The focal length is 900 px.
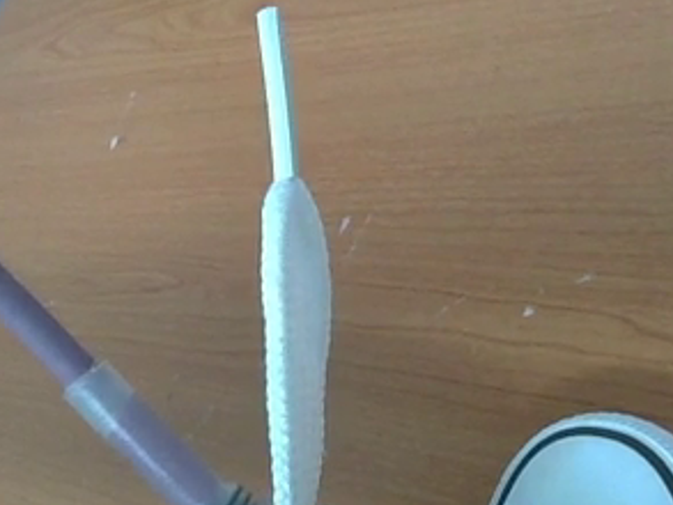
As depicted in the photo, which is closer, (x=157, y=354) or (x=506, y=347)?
(x=506, y=347)

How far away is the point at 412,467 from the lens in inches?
14.07

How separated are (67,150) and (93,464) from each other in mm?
225

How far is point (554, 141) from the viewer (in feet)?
1.235

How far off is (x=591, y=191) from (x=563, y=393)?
81 mm

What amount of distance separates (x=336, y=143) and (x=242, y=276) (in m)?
0.081

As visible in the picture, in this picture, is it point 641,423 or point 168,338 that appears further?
point 168,338

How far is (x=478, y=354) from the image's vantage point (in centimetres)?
35.9

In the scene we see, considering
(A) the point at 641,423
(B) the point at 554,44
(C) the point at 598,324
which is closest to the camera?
(A) the point at 641,423

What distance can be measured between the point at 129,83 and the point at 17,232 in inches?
4.94

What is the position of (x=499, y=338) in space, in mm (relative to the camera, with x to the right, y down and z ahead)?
(64, 34, 357)

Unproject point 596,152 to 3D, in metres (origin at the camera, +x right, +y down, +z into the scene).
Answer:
(0.102, -0.039, 0.363)

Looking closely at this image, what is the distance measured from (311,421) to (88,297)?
445 millimetres

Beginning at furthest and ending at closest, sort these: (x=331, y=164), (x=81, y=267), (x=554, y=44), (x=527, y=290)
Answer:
(x=81, y=267) > (x=331, y=164) > (x=554, y=44) > (x=527, y=290)

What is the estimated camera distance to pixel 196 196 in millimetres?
495

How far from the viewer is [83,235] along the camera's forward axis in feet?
1.788

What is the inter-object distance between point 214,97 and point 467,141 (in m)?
0.178

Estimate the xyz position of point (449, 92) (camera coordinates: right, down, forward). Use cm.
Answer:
(5.1, -7.3, 41.9)

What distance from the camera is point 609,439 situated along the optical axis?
0.906ft

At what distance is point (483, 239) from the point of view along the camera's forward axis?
37.8 centimetres

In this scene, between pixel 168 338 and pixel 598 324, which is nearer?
pixel 598 324

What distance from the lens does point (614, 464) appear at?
0.271 m

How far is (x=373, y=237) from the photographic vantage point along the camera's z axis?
412 millimetres
